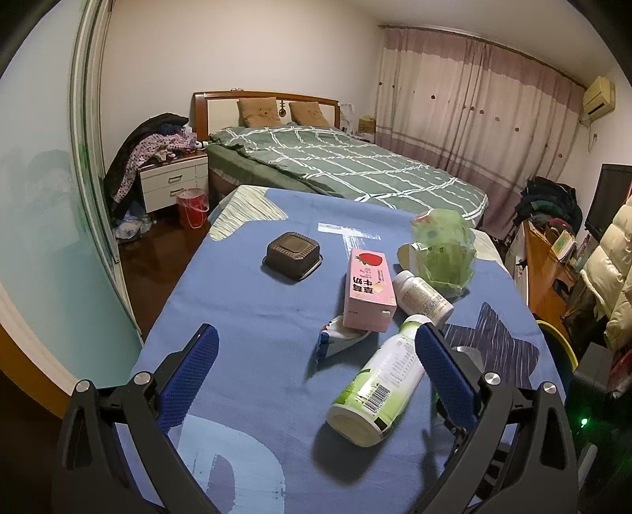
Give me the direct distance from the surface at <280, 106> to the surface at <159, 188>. around 1.52 m
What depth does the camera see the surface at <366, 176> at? around 1.41 m
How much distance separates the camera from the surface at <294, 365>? around 0.22 m
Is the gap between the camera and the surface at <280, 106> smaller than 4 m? yes
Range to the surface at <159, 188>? around 1.52 m
